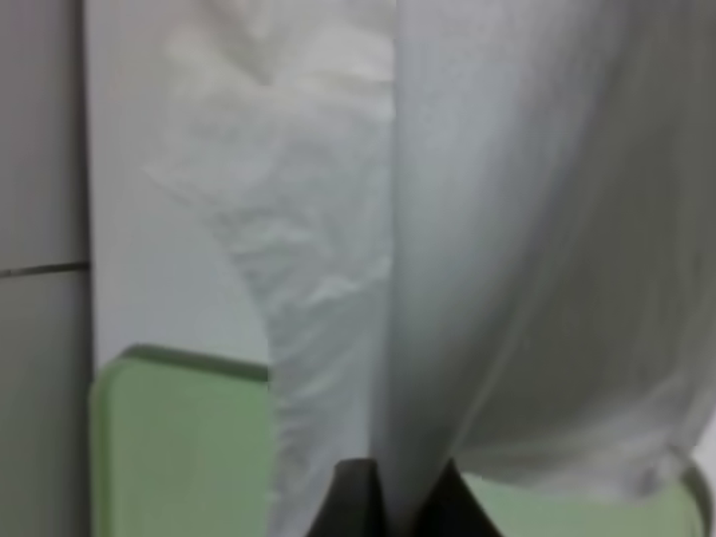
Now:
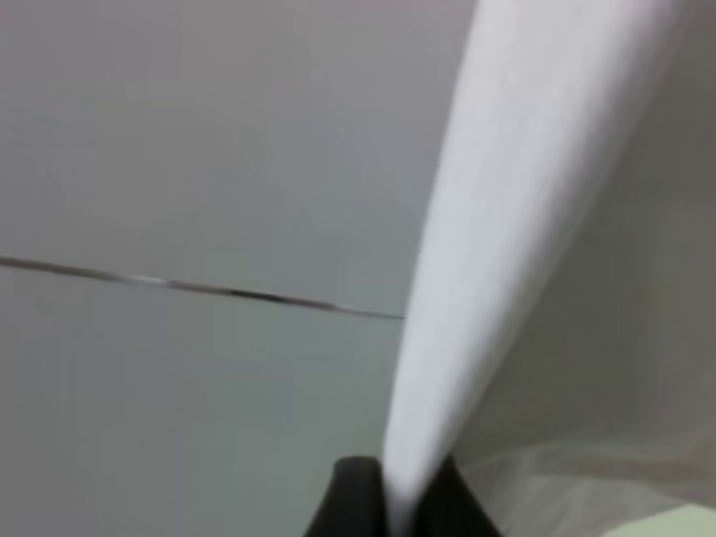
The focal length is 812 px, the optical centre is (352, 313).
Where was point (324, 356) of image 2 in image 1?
out of view
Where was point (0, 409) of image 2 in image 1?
out of view
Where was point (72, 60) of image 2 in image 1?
out of view
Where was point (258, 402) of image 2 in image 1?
out of view
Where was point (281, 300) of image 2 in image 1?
out of view
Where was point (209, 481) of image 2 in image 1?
out of view
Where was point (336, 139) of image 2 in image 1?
out of view
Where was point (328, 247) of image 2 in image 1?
out of view
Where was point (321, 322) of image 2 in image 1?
out of view
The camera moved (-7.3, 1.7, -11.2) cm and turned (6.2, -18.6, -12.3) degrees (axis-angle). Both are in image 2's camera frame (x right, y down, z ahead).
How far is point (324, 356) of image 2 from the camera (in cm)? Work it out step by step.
Same point in image 1: out of view, so can't triangulate
Depth by eye ≈ 58.5 cm
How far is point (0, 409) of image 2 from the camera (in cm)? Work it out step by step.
Same point in image 1: out of view, so can't triangulate
Depth by eye ≈ 50.9 cm
